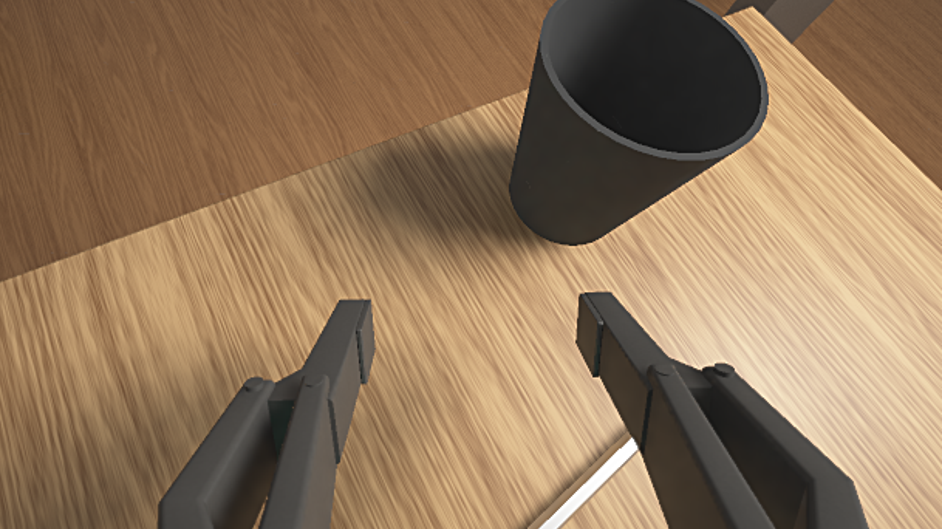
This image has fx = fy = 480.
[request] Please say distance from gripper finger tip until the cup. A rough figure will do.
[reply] 150 millimetres
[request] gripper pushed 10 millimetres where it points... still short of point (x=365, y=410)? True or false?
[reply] true
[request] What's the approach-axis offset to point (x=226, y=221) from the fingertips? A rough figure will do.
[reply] 77 millimetres
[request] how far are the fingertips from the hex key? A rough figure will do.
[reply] 94 millimetres
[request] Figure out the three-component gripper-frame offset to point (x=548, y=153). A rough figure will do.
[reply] right: 32 millimetres, up: 53 millimetres, forward: 46 millimetres
